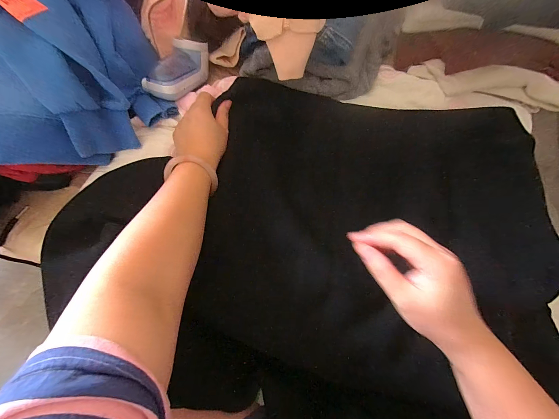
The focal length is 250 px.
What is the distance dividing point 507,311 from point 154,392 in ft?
1.457

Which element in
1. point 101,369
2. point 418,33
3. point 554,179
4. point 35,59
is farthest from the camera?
point 554,179

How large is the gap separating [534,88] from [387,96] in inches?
8.21

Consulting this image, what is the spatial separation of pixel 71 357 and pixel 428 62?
549 millimetres

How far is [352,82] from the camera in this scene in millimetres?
417

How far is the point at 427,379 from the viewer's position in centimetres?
34.5

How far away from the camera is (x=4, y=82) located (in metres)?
0.282

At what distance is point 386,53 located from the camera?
46.3 centimetres

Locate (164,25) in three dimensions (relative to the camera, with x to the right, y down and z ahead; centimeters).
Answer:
(-19.7, -31.3, 42.5)

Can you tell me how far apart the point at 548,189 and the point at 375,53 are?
3.249ft

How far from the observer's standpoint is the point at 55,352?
0.158 meters

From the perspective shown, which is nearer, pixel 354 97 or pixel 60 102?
pixel 60 102

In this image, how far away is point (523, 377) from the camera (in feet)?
0.672

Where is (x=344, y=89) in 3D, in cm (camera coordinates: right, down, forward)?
(11.0, -20.3, 42.2)

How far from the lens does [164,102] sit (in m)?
0.393

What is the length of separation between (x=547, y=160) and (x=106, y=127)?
1365 mm

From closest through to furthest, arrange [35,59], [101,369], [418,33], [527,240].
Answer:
[101,369], [35,59], [527,240], [418,33]

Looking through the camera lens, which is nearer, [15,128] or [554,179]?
[15,128]

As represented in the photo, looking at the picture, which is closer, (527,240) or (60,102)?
(60,102)

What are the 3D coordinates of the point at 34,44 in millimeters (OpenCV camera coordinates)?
(-284, -191, 288)

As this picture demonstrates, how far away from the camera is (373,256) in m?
0.238

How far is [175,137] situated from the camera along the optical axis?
376mm

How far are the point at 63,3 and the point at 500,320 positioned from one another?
28.58 inches
